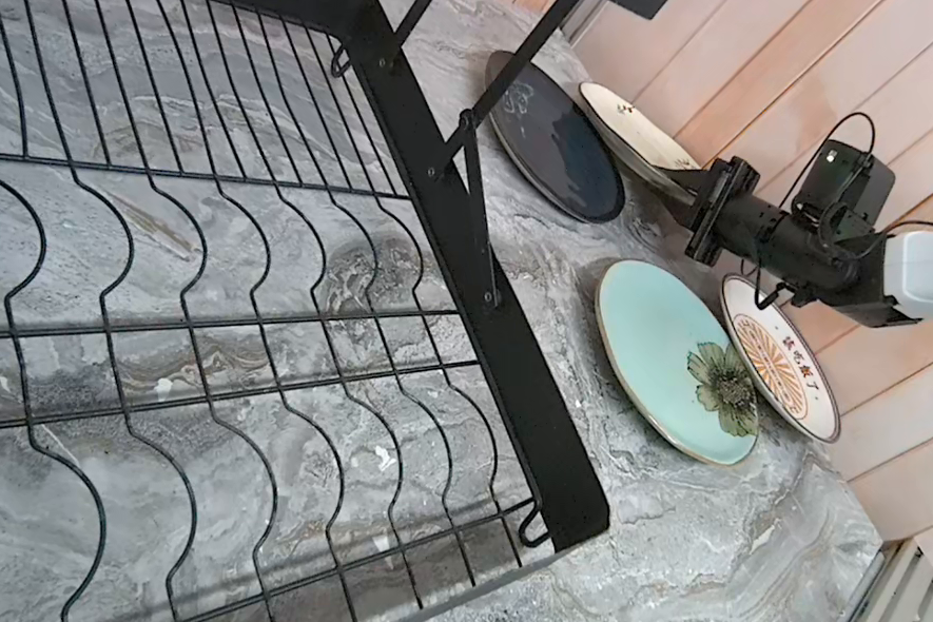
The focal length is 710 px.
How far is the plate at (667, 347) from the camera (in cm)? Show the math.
Real size: about 19.6 cm
Opposite edges: (614, 263), (738, 461)
Size in the image = sqrt((738 - 614)^2 + (461 - 263)^2) = 234 px
Distance = focal length * real size / size in the image = 710 * 19.6 / 234 = 59.5 cm
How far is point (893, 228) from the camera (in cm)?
77.0
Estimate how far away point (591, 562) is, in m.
0.465
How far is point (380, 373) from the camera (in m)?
0.426
